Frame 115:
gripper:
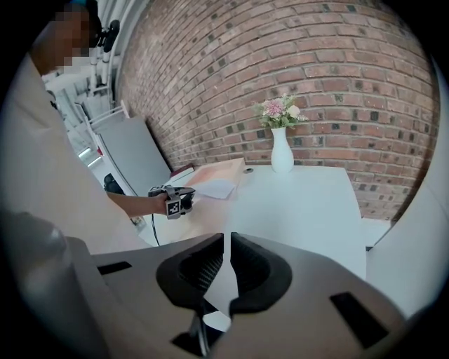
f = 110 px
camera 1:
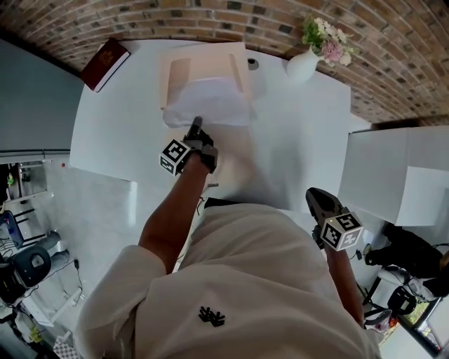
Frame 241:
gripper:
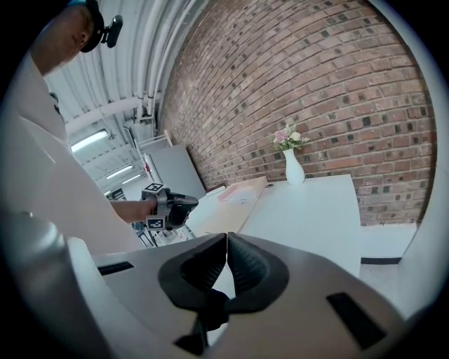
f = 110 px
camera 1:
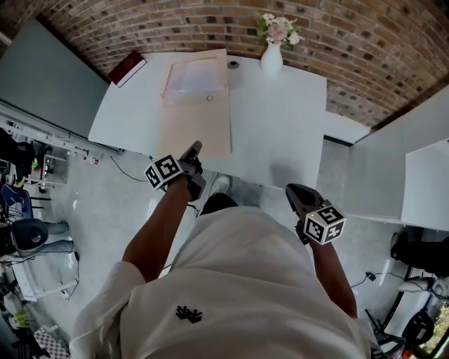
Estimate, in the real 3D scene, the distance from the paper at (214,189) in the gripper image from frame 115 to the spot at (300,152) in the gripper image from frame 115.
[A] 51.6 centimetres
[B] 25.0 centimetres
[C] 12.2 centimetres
[A]
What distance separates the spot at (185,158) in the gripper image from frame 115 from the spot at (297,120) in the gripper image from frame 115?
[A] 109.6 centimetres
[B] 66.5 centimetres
[A]
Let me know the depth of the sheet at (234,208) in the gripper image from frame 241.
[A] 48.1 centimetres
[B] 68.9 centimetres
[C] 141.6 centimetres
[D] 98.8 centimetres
[B]
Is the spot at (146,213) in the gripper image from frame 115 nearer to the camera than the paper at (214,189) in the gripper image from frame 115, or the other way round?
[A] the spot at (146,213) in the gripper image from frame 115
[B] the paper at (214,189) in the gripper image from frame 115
[A]
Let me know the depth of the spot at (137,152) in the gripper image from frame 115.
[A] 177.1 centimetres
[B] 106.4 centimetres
[B]
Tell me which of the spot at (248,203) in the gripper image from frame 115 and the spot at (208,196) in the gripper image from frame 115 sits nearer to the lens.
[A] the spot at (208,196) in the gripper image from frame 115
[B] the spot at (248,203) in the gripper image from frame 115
[B]
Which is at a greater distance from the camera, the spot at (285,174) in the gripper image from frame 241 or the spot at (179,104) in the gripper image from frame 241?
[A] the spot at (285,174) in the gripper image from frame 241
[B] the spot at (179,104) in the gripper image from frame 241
[B]
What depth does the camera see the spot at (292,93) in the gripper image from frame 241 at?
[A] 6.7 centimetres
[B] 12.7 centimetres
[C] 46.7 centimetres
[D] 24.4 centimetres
[C]
